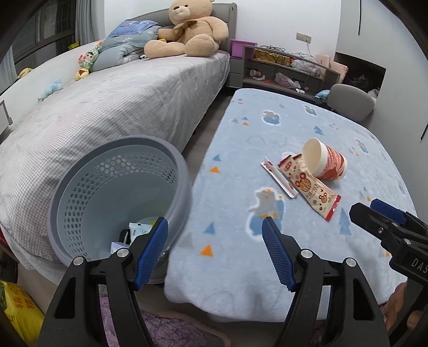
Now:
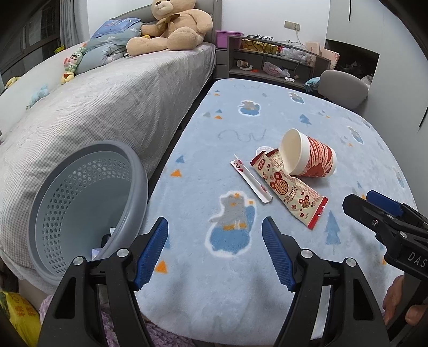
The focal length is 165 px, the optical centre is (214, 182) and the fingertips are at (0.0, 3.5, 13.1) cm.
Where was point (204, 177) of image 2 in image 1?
[239, 174]
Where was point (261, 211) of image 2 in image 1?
[288, 204]
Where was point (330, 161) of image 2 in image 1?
[342, 166]
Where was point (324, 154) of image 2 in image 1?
[338, 160]
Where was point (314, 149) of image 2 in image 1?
[330, 155]
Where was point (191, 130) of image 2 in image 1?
[222, 134]
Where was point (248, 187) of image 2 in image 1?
[277, 184]
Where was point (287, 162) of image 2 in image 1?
[308, 165]
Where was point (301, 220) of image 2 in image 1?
[320, 213]
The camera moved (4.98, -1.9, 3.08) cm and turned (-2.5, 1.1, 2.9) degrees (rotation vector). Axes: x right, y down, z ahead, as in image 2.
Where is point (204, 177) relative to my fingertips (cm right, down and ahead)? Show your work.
Match in image 1: (239, 174)
Lens distortion: small
Without the rotation = (239, 174) rotated by (2.5, -1.1, -2.9) degrees = (235, 166)
Parallax in x = 235 - 204 = 31 px
Pixels from centre = 235 - 214 = 21 px
Depth = (focal length × move right - pixels from centre × move ahead) / parallax = (165 × 4.98 - 21 × 3.08) / 31 = (821.7 - 64.68) / 31 = 757.02 / 31 = 24.4 cm
Right of the camera = (x - centre x) × depth / focal length = (204 - 214) × 24.4 / 165 = -1.5 cm
Down from the camera = (y - centre y) × depth / focal length = (177 - 182) × 24.4 / 165 = -0.7 cm
From the fingertips = (right, down, depth) - fingertips = (-1.5, -0.7, 24.4) - (0.0, 3.5, 13.1) = (-1.5, -4.2, 11.3) cm
Between the fingers? no
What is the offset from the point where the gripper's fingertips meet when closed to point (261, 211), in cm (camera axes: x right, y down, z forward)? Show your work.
Match in image 1: (288, 204)
Lens distortion: too large to triangulate
Estimated depth ≈ 20.3 cm
Right of the camera ≈ 5.9 cm
Down from the camera ≈ 3.8 cm
From the fingertips = (right, down, depth) - fingertips = (5.9, 3.8, 20.3) - (0.0, 3.5, 13.1) = (5.9, 0.3, 7.2) cm
Between the fingers? no
